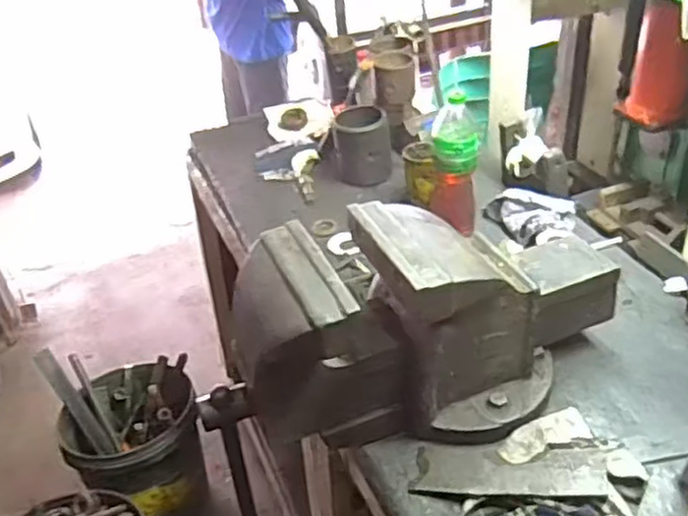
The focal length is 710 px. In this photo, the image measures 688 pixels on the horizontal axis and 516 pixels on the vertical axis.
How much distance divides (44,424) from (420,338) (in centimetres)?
169.5

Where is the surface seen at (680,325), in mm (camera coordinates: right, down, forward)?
(521, 105, 1067)

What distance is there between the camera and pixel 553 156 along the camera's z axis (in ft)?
4.089

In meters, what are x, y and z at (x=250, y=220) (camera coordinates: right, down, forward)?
(-0.186, -0.075, 1.444)

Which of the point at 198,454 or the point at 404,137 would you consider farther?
the point at 198,454

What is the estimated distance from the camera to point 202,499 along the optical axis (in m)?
1.768

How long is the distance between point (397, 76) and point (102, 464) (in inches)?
41.93

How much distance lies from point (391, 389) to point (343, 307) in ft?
0.616

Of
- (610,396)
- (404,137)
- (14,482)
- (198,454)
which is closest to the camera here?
(610,396)

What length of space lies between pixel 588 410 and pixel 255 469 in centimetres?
111.6

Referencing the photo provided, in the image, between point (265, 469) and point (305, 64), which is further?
point (305, 64)

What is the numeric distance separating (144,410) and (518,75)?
1197 mm

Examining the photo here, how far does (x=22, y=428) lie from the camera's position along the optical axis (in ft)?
7.070

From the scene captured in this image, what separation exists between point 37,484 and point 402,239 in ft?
5.565

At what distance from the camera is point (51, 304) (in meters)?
2.642

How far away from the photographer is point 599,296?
0.959m

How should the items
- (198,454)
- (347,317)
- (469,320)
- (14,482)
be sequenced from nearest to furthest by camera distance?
(347,317) < (469,320) < (198,454) < (14,482)

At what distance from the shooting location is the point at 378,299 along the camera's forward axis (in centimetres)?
93.7

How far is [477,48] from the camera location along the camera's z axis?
1710 millimetres

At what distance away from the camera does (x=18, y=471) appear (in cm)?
207.5

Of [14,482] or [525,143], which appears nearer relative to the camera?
[525,143]

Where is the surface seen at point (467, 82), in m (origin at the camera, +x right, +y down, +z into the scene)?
(0.315, -0.449, 1.797)

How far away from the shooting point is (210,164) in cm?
162.0
